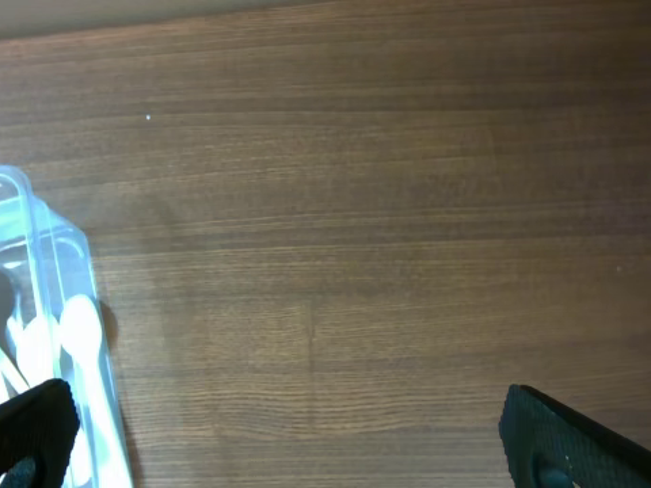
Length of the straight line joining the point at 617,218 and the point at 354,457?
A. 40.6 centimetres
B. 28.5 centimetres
B.

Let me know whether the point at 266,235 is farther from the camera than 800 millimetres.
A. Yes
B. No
B.

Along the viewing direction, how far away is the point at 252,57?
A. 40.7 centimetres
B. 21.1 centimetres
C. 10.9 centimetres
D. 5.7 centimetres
A.

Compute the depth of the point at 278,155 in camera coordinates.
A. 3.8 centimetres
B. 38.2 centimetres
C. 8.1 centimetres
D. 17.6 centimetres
B.

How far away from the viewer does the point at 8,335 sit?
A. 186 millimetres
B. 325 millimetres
B.

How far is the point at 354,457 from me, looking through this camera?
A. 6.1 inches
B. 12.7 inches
B.

